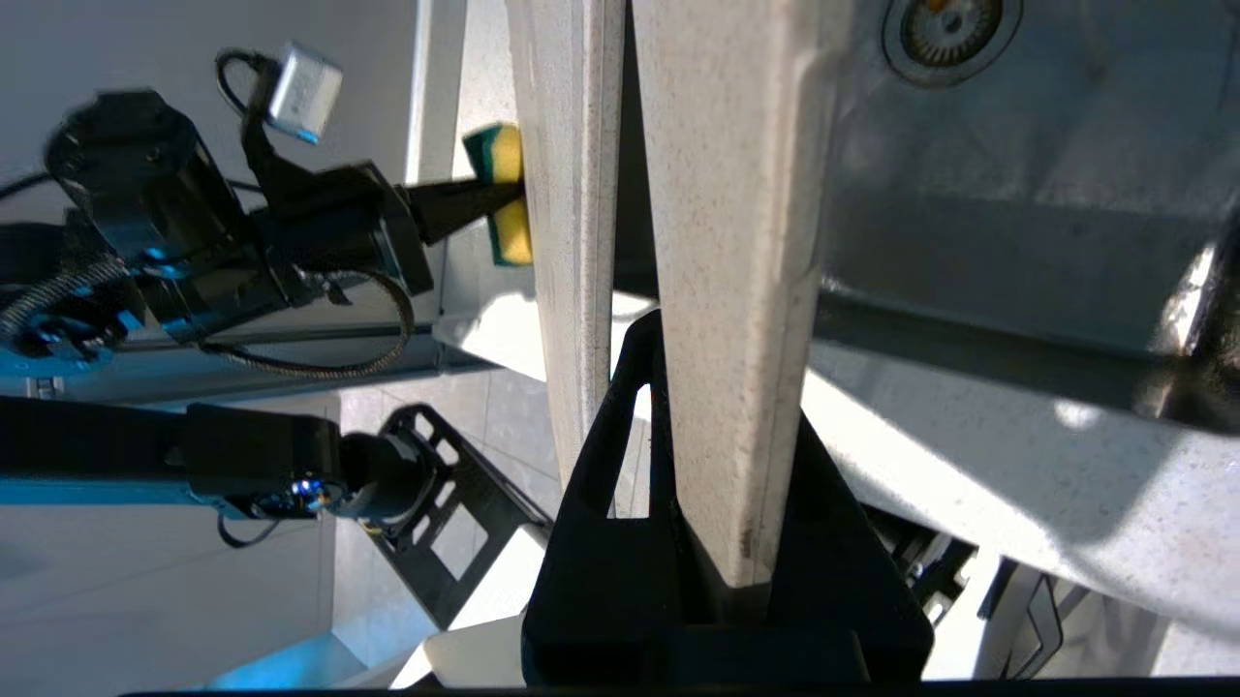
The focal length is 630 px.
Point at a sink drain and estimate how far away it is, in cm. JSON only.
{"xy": [945, 35], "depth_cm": 54.8}
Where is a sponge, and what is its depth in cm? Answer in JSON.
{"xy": [492, 143], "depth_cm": 40.0}
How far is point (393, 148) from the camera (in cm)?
64.8
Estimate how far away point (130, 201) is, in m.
0.288
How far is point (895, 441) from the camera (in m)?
0.402
